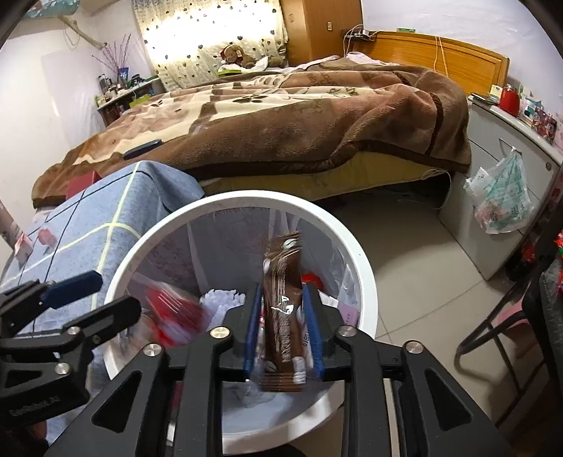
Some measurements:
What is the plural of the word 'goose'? The plural of 'goose' is 'geese'.
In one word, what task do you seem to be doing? Tidying
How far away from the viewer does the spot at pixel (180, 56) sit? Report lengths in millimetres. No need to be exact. about 1709 mm
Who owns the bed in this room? Can't tell from the photo.
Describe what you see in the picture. A black gripper is over a white-rimmed bin holding wrappers and other trash, in a bedroom with a brown blanket on the bed and a grey cabinet to the right.
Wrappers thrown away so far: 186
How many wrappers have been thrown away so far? So far, 186 wrappers have been thrown away.
